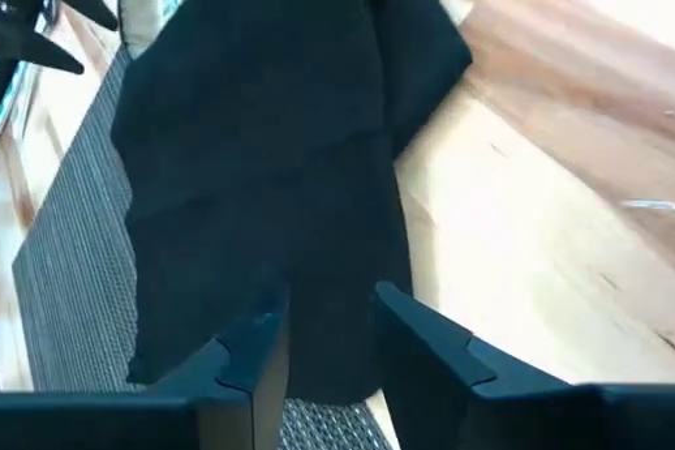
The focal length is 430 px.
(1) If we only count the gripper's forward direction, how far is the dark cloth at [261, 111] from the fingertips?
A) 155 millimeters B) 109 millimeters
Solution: A
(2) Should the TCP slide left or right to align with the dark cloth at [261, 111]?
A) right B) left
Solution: B
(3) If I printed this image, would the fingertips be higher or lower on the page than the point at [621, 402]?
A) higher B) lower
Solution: A
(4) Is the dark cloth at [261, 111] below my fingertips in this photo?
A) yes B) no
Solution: B
